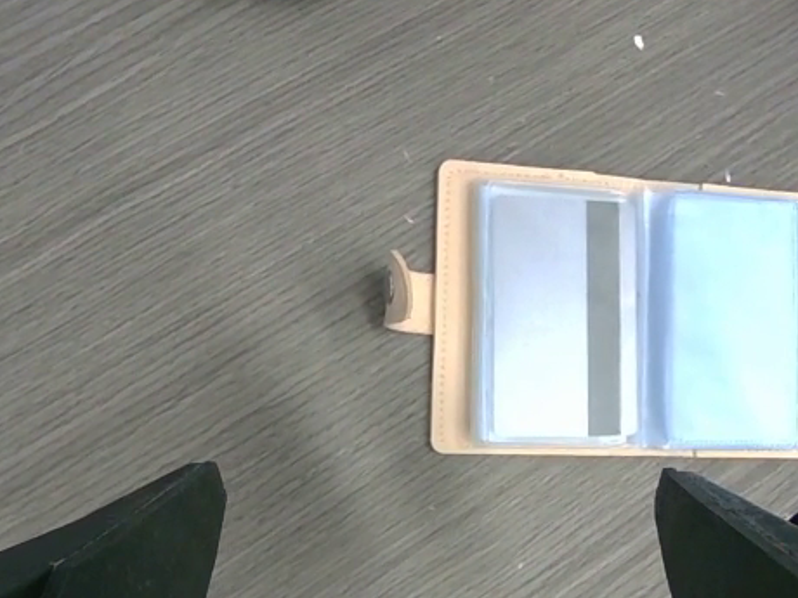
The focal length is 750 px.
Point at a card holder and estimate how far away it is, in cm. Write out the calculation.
Position in the image: (621, 304)
Endpoints: (607, 454), (612, 176)
Apparent span = √((612 - 607)² + (454 - 176)²) = 278 px
Actual span ≈ 10.3 cm
Distance = focal length · actual span / apparent span = 750 · 10.3 / 278 = 27.8 cm
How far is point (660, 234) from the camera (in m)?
0.277
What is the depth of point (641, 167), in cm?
28.3
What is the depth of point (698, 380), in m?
0.278
